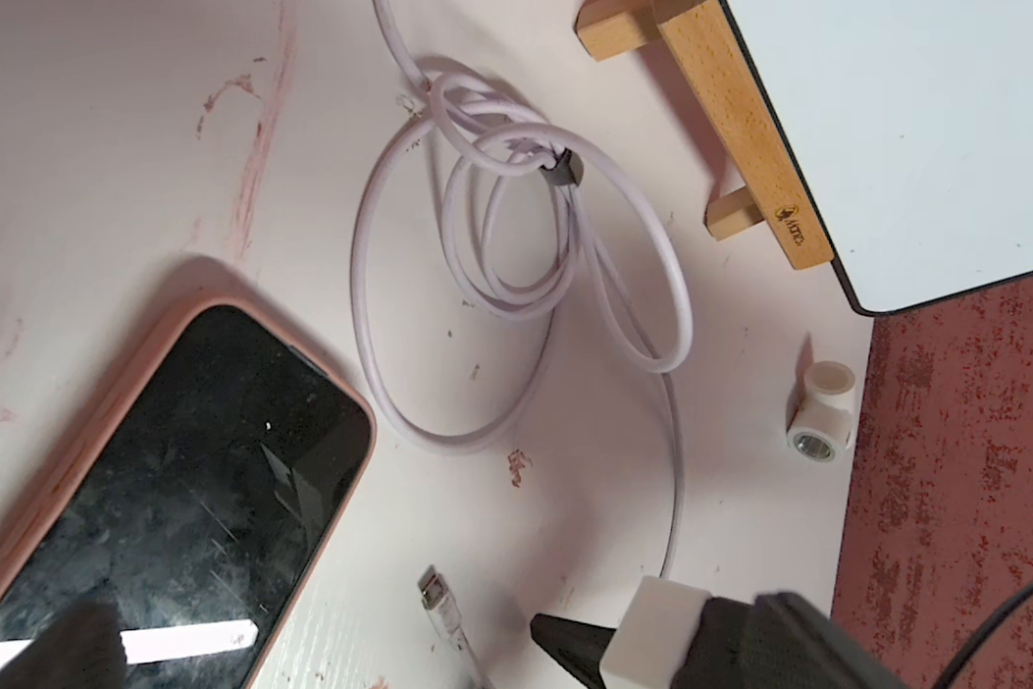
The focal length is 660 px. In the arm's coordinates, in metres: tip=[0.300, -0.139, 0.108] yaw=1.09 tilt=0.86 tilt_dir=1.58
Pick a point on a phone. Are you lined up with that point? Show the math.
Phone: at (178, 517)
Where the gripper would land if lowered straight down: (170, 454)
Offset right in the image ≈ 0.001 m
Offset up in the image ≈ -0.015 m
Image right, in the arm's axes = (cos(yaw), sin(yaw)) = (cos(1.09), sin(1.09)) = (0.462, 0.887)
Image up, in the arm's axes = (-sin(yaw), cos(yaw)) = (-0.887, 0.462)
Move = offset right * image right + offset up * image up = 0.001 * (0.462, 0.887) + (-0.015) * (-0.887, 0.462) = (0.014, -0.006) m
New position = tip + move = (0.300, -0.139) + (0.014, -0.006) = (0.314, -0.145) m
Length of the move = sqrt(0.014^2 + (-0.006)^2) = 0.015 m
Lined up (within 0.02 m)? 0.015 < 0.02, so yes
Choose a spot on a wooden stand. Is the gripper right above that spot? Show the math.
Wooden stand: at (668, 10)
Where the gripper would land if lowered straight down: (170, 454)
Offset right in the image ≈ 0.168 m
Offset up in the image ≈ 0.116 m
Image right, in the arm's axes = (cos(yaw), sin(yaw)) = (cos(1.09), sin(1.09)) = (0.462, 0.887)
Image up, in the arm's axes = (-sin(yaw), cos(yaw)) = (-0.887, 0.462)
Move = offset right * image right + offset up * image up = 0.168 * (0.462, 0.887) + 0.116 * (-0.887, 0.462) = (-0.025, 0.203) m
New position = tip + move = (0.300, -0.139) + (-0.025, 0.203) = (0.275, 0.064) m
Length of the move = sqrt((-0.025)^2 + 0.203^2) = 0.205 m
Lined up (within 0.02 m)? 0.205 >= 0.02, so no
